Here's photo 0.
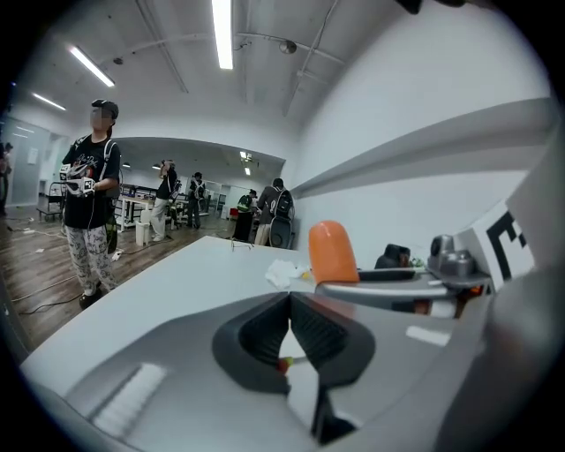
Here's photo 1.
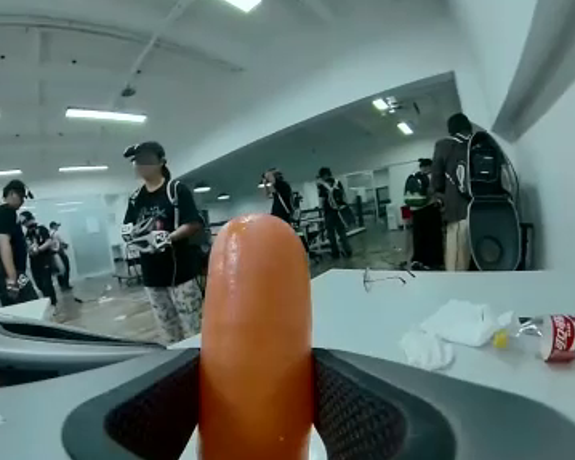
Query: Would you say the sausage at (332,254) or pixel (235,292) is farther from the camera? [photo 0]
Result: pixel (235,292)
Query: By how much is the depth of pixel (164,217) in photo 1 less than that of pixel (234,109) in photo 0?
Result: 89.5 centimeters
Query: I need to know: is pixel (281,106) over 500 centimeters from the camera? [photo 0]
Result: no
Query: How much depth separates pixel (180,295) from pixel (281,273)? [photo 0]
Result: 25.0 centimeters
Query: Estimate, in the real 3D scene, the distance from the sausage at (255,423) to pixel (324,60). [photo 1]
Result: 328.0 centimeters
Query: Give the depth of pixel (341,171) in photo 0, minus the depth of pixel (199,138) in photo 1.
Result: -295.1 centimeters
